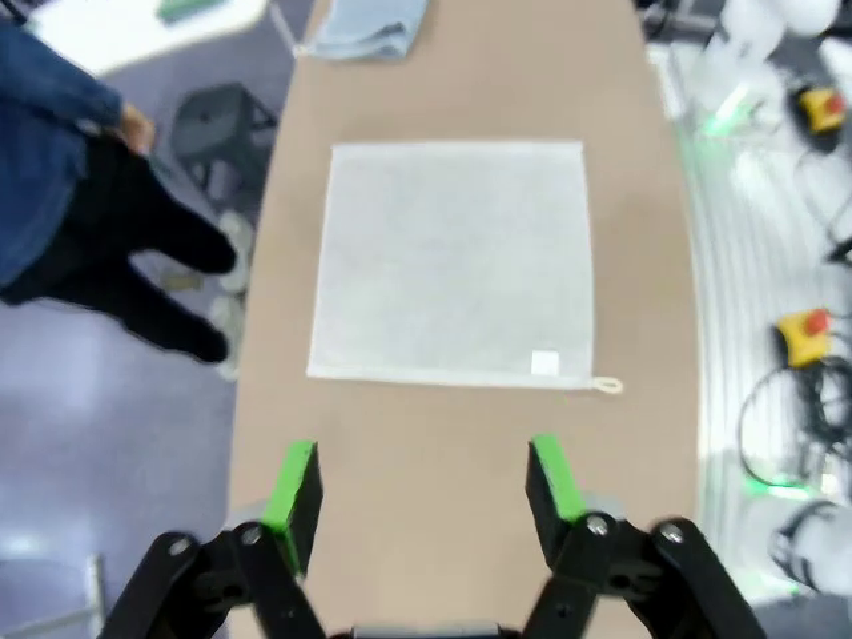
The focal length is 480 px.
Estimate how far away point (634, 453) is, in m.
0.528
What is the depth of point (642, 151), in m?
0.611
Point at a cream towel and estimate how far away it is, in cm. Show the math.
Location: (454, 261)
Edge pixels: (321, 256), (590, 266)
Apparent size = sqrt((590 - 321)**2 + (266 - 256)**2) = 269 px
Actual size ~ 35.3 cm
Depth = focal length * actual size / apparent size = 480 * 35.3 / 269 = 63.0 cm
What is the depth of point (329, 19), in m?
0.730
